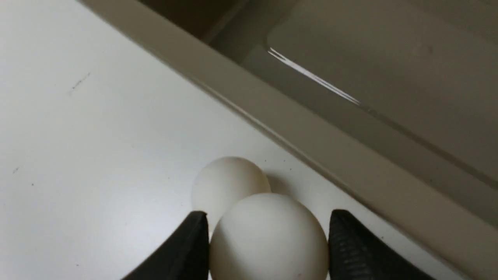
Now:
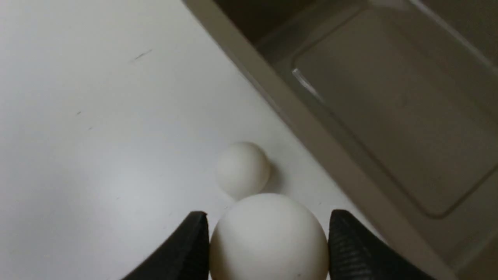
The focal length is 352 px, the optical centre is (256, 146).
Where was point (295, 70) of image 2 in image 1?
[270, 49]
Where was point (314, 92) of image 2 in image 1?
[300, 72]
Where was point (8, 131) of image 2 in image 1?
out of view
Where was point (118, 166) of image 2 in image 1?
[68, 230]
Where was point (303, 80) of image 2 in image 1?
[284, 59]
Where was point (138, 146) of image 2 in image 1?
[90, 198]
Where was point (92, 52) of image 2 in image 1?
[22, 95]
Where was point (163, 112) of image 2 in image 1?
[114, 146]
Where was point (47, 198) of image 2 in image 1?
out of view
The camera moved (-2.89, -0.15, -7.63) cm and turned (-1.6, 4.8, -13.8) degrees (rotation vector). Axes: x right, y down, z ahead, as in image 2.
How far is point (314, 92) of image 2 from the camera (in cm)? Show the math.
Match in image 1: (300, 72)
Lens distortion: small
With the camera's turn undone = (300, 72) rotated by (1.6, -4.8, 13.8) degrees = (288, 72)
Shift in x = 288 - 314 = -26 px
Pixels from centre = 288 - 256 = 32 px
Depth = (focal length * move right - pixels from centre * move ahead) / shift = (352 * (-2.89) - 32 * (-7.63)) / (-26) = (-1017.28 - (-244.16)) / (-26) = -773.12 / (-26) = 29.7 cm
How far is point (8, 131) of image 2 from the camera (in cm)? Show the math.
Match in image 1: out of view, so can't triangulate
Depth by eye ~ 28.7 cm
